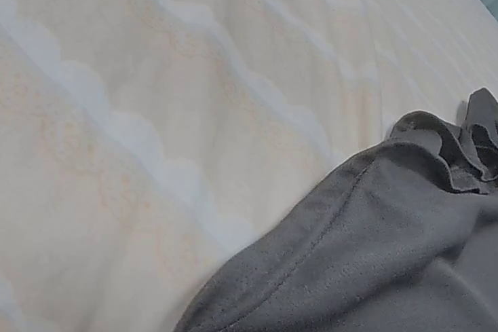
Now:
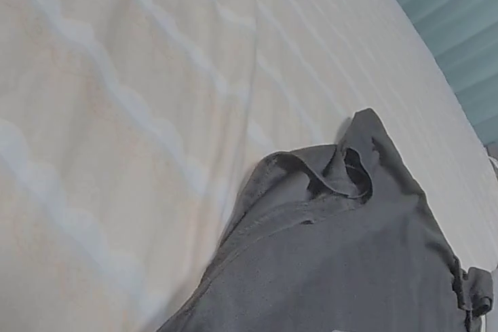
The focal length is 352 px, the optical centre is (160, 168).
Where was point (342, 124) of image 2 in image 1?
[459, 108]
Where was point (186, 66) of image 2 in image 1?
[310, 50]
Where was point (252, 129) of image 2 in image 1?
[385, 116]
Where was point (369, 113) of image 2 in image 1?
[484, 94]
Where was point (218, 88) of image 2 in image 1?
[344, 73]
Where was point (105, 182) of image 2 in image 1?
[255, 182]
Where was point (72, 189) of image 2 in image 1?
[220, 191]
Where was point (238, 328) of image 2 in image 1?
out of view
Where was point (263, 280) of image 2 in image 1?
[431, 287]
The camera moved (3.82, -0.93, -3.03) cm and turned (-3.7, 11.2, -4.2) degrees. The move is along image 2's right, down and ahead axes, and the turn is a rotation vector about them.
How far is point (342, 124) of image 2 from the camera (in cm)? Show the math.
Same point in image 1: (459, 108)
Lens distortion: too large to triangulate
Depth: about 34.8 cm
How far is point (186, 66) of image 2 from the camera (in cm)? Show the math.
Same point in image 1: (310, 50)
Lens distortion: too large to triangulate
Depth: about 23.9 cm
